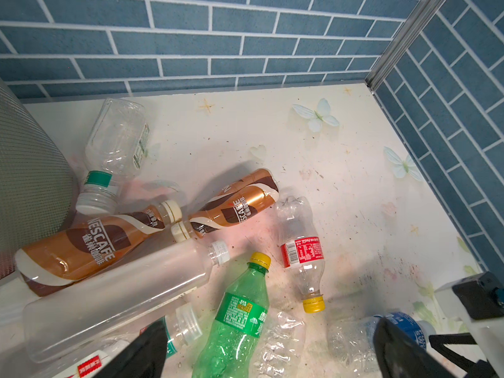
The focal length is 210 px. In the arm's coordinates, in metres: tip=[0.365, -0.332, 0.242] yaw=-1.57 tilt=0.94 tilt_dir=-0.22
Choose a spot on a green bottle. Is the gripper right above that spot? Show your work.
Green bottle: pixel (224, 360)
Spot straight below the gripper: (224, 320)
Gap right in the image ≈ 0.003 m
Gap up in the image ≈ -0.037 m
Image right, in the arm's axes = (cos(yaw), sin(yaw)) = (cos(-1.57), sin(-1.57)) = (0.001, -1.000)
Image up, in the arm's axes = (-sin(yaw), cos(yaw)) = (1.000, 0.001)
Move = gap right × image right + gap up × image up = 0.003 × (0.001, -1.000) + (-0.037) × (1.000, 0.001) = (-0.037, -0.003) m
New position = tip + move = (0.365, -0.332) + (-0.037, -0.003) = (0.328, -0.335) m
Distance to move = √((-0.037)² + (-0.003)²) = 0.037 m
Lined up (within 0.02 m)? 0.037 ≥ 0.02, so no
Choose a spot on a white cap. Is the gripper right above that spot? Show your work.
White cap: pixel (219, 247)
Spot straight below the gripper: (224, 320)
Gap right in the image ≈ -0.012 m
Gap up in the image ≈ 0.083 m
Image right, in the arm's axes = (cos(yaw), sin(yaw)) = (cos(-1.57), sin(-1.57)) = (0.001, -1.000)
Image up, in the arm's axes = (-sin(yaw), cos(yaw)) = (1.000, 0.001)
Move = gap right × image right + gap up × image up = -0.012 × (0.001, -1.000) + 0.083 × (1.000, 0.001) = (0.083, 0.012) m
New position = tip + move = (0.365, -0.332) + (0.083, 0.012) = (0.448, -0.320) m
Distance to move = √(0.083² + 0.012²) = 0.084 m
Lined up (within 0.02 m)? 0.084 ≥ 0.02, so no
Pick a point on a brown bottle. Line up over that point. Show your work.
Brown bottle: pixel (68, 256)
Spot straight below the gripper: (224, 320)
Gap right in the image ≈ -0.171 m
Gap up in the image ≈ 0.061 m
Image right, in the arm's axes = (cos(yaw), sin(yaw)) = (cos(-1.57), sin(-1.57)) = (0.001, -1.000)
Image up, in the arm's axes = (-sin(yaw), cos(yaw)) = (1.000, 0.001)
Move = gap right × image right + gap up × image up = -0.171 × (0.001, -1.000) + 0.061 × (1.000, 0.001) = (0.061, 0.171) m
New position = tip + move = (0.365, -0.332) + (0.061, 0.171) = (0.426, -0.161) m
Distance to move = √(0.061² + 0.171²) = 0.182 m
Lined up to begin with (within 0.02 m)? 0.182 ≥ 0.02, so no
